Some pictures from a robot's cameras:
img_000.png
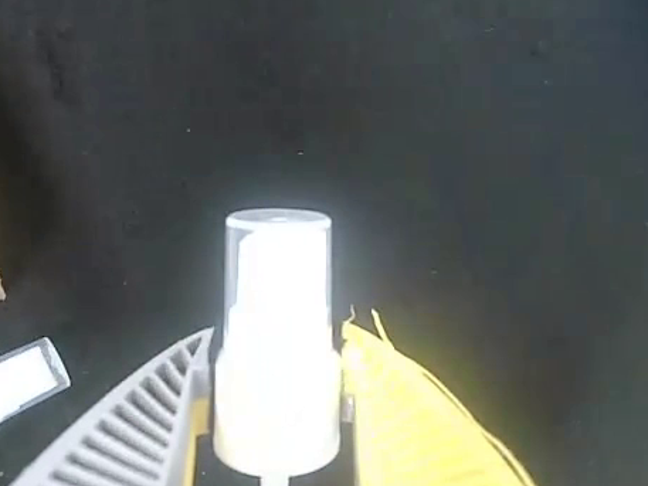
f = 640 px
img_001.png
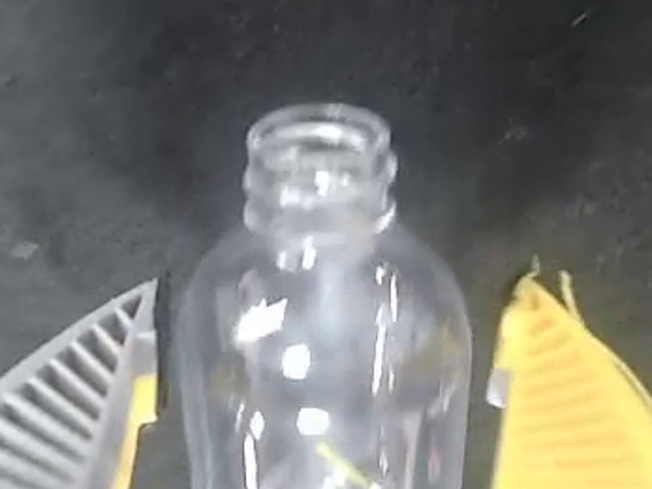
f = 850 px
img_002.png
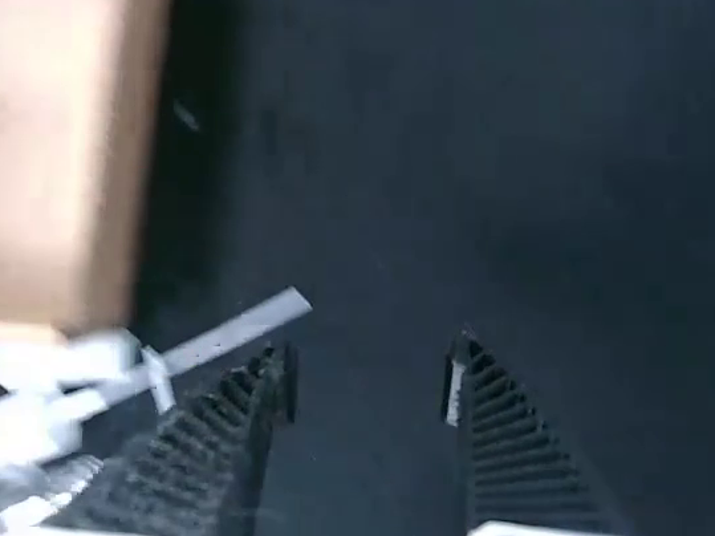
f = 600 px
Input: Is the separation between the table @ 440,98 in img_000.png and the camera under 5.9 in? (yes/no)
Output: No
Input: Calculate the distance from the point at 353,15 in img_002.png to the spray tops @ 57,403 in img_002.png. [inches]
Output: 7.0
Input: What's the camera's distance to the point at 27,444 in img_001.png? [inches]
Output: 3.8
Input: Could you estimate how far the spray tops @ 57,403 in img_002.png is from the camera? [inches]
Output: 8.4
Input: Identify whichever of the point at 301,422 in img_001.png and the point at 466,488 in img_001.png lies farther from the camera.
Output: point at 466,488 in img_001.png
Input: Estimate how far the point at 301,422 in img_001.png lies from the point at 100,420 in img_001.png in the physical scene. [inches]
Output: 1.1
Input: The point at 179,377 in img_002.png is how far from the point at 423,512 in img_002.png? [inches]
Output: 4.1
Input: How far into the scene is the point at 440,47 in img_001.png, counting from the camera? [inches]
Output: 5.0
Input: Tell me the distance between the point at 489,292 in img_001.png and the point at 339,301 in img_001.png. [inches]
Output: 1.6
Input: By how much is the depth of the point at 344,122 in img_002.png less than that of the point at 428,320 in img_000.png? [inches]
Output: 2.5
